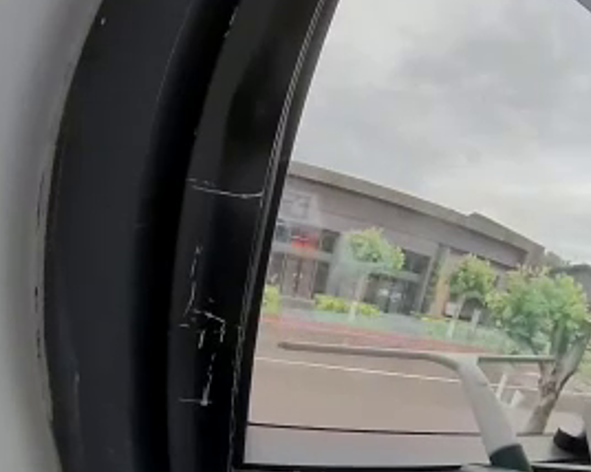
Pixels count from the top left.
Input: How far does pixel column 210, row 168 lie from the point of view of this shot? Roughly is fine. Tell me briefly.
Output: The distance between the lens and pixel column 210, row 168 is 6 inches.
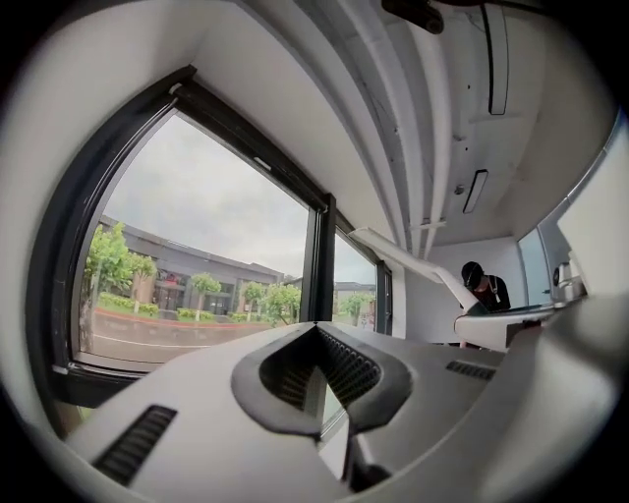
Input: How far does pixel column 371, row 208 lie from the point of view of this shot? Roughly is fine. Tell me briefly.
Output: The distance between the lens and pixel column 371, row 208 is 39 inches.
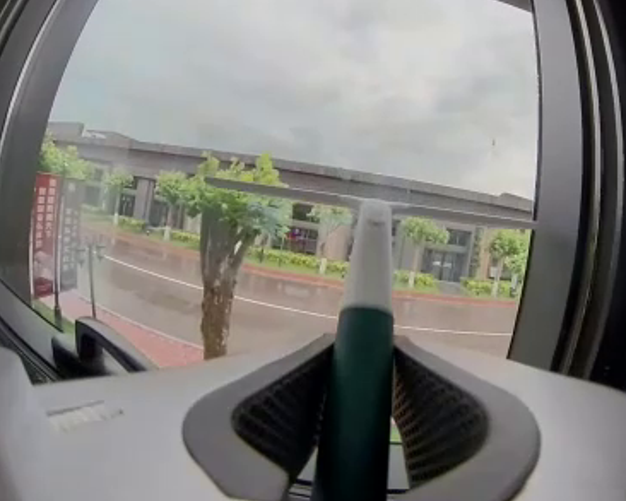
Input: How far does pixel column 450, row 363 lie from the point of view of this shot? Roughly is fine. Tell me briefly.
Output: The distance between the lens and pixel column 450, row 363 is 3 inches.
